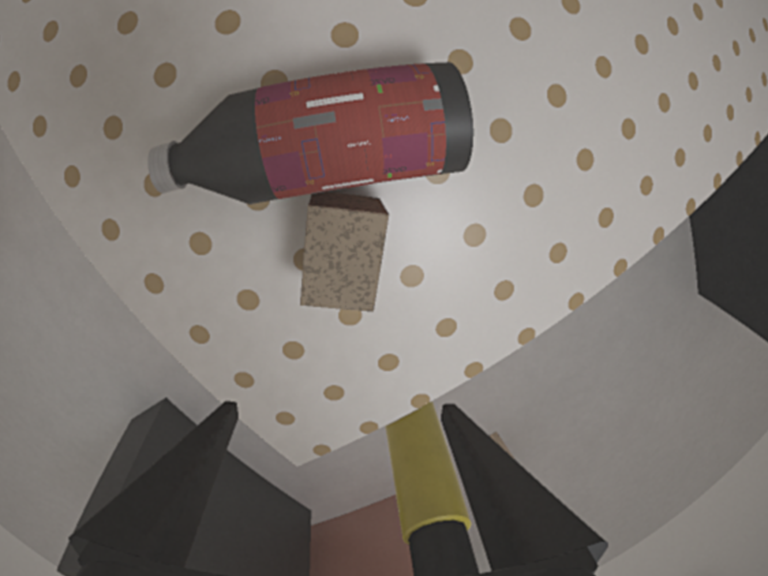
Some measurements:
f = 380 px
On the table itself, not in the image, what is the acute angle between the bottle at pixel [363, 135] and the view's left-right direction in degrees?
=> 7
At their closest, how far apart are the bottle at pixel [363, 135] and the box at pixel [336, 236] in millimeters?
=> 4
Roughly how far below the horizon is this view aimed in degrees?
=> 64
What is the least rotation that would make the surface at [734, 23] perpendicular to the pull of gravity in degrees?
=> 0
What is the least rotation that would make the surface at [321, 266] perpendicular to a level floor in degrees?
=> 90
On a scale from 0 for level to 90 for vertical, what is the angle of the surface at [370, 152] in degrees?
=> 22
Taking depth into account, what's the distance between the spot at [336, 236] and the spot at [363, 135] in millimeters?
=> 60
